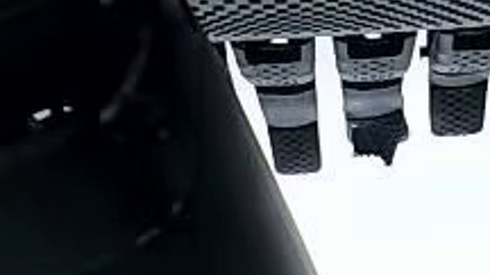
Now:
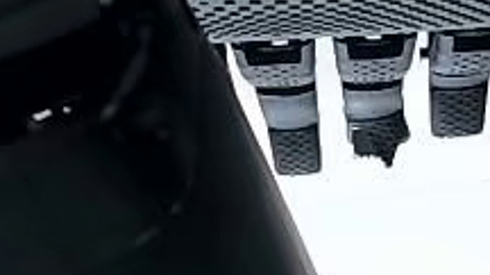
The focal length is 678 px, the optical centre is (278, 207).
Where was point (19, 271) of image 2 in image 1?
on the gripper
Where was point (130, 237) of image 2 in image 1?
on the gripper
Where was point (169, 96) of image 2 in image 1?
on the gripper
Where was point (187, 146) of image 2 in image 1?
on the gripper
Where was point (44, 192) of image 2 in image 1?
on the gripper
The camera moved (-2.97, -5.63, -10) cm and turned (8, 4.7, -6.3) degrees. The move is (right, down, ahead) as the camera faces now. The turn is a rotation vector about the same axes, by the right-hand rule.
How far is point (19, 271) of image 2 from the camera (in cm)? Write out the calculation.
In image 1: it moves with the camera, so can't triangulate
Depth by eye ≈ 6.4 cm
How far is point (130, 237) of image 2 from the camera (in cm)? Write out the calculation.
In image 1: it moves with the camera, so can't triangulate
Depth by eye ≈ 6.4 cm
